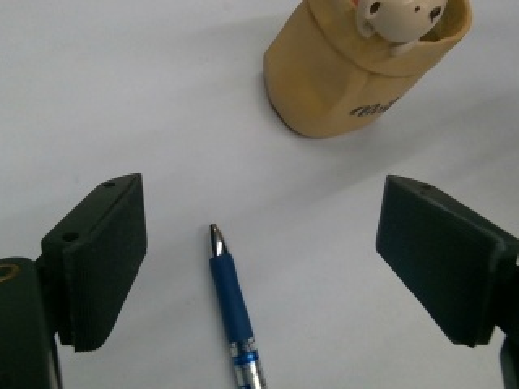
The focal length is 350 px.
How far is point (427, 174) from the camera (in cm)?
23.1
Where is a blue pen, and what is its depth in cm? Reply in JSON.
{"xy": [235, 312], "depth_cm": 15.7}
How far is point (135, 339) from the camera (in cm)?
15.1
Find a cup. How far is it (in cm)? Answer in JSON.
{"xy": [351, 80], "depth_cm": 16.7}
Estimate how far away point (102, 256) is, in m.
0.077
